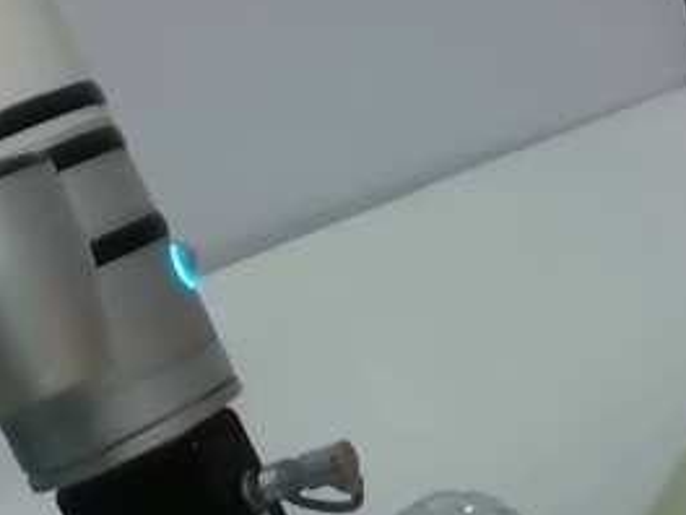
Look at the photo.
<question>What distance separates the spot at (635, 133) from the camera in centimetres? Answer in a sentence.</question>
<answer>From where the picture was taken, the spot at (635, 133) is about 91.7 centimeters away.</answer>
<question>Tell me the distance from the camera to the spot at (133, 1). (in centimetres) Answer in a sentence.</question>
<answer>The camera is separated from the spot at (133, 1) by 85.4 centimeters.</answer>
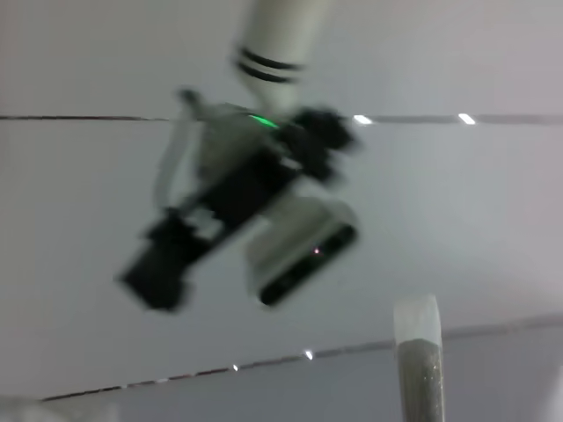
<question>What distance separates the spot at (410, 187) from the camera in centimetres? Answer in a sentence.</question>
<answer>From where the picture was taken, the spot at (410, 187) is about 84.7 centimeters away.</answer>
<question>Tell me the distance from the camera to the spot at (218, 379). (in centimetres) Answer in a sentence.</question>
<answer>The camera is separated from the spot at (218, 379) by 82.3 centimeters.</answer>
